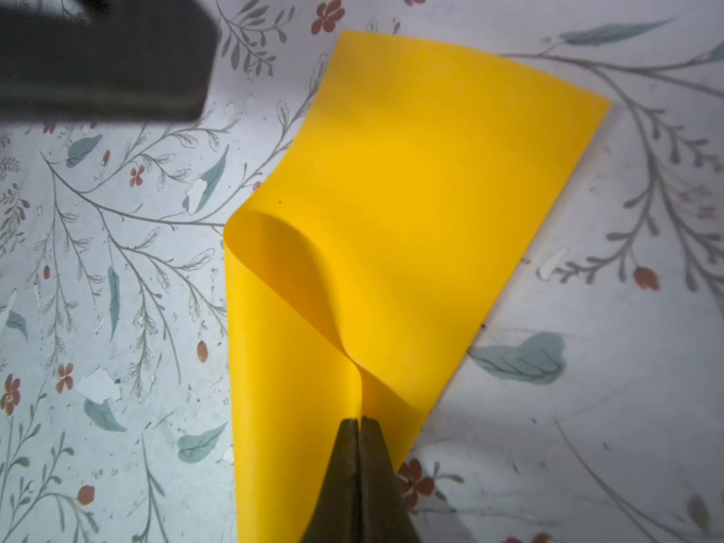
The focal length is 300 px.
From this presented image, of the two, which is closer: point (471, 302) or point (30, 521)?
point (471, 302)

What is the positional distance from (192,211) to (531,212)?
0.464 ft

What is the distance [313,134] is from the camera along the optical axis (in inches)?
4.86

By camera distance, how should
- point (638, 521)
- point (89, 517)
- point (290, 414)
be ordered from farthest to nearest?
point (89, 517)
point (290, 414)
point (638, 521)

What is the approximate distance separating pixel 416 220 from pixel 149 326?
12.9 cm

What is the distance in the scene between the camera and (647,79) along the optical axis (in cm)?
8.8

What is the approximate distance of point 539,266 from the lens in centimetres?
9.1

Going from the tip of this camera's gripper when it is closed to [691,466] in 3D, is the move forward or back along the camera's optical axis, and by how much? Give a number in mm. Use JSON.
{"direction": "back", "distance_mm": 22}

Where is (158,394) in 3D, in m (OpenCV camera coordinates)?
(-0.088, 0.050, 0.132)

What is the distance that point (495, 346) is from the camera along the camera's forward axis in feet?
0.301

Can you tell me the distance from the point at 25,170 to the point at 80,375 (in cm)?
15.1

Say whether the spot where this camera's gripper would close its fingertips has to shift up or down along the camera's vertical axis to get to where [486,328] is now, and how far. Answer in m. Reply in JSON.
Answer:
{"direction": "up", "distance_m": 0.032}

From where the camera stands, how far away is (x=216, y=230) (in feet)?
0.447

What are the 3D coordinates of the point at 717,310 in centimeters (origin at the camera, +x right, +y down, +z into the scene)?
(8.9, 0.9, 7.6)

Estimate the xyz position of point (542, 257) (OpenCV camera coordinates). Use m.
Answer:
(0.054, -0.004, 0.091)

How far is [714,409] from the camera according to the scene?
0.074 metres

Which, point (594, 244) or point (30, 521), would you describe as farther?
point (30, 521)

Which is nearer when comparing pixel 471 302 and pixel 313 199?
pixel 471 302

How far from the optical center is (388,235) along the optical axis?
4.12 inches

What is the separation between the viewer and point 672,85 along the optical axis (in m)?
0.086

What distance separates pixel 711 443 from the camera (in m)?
0.073

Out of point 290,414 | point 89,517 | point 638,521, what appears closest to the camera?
point 638,521

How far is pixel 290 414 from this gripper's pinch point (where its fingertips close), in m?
0.025

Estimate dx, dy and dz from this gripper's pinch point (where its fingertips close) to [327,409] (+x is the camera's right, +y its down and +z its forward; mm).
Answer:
(-10, -5, 7)

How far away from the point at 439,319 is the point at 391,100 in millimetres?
76

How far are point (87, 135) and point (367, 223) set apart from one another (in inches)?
7.69

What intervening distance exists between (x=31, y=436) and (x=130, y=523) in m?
0.081
